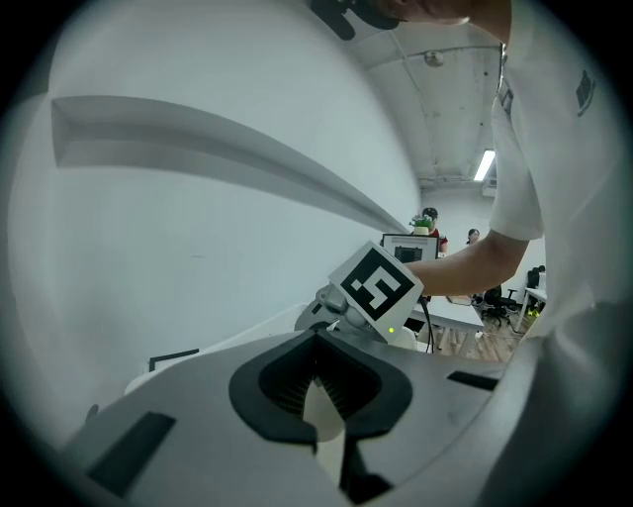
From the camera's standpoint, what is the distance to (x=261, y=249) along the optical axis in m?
0.655

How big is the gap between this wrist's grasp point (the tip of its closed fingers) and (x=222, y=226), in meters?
0.573

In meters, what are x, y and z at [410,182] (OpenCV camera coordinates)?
(1.803, -1.362, 2.419)

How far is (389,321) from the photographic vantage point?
0.123m

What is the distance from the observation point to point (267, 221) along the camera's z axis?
0.659 meters

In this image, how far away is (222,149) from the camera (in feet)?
1.493

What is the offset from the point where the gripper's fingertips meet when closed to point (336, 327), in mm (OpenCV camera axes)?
(17, 36, 60)

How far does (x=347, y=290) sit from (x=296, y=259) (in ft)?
2.236

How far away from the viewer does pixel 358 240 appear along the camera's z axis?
132.1 cm

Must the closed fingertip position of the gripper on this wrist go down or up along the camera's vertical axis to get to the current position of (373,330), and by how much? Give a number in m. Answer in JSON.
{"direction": "down", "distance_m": 0.029}

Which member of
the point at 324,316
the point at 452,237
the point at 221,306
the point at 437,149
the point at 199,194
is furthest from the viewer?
the point at 452,237

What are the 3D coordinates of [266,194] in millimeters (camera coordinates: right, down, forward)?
(-228, -271, 636)

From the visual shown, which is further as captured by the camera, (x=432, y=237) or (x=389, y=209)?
(x=389, y=209)

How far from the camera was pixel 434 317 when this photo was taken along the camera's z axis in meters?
0.747

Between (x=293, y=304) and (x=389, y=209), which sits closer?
(x=293, y=304)

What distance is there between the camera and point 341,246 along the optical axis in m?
1.132

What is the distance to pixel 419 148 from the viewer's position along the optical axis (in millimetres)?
2149

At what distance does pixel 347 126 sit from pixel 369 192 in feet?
1.607

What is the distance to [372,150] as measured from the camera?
3.464ft

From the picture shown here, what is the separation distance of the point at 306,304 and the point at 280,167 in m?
0.650

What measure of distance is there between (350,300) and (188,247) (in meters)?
0.571

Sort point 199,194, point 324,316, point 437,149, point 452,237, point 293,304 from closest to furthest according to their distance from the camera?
point 324,316, point 199,194, point 293,304, point 437,149, point 452,237

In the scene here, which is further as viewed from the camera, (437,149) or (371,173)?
(437,149)

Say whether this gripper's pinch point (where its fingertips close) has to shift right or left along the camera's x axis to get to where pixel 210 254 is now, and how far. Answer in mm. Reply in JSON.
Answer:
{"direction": "left", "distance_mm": 409}

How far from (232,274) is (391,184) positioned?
5.548 ft

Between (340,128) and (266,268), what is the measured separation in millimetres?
907

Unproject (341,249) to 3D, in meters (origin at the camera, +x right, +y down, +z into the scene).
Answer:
(0.194, -0.037, 1.137)
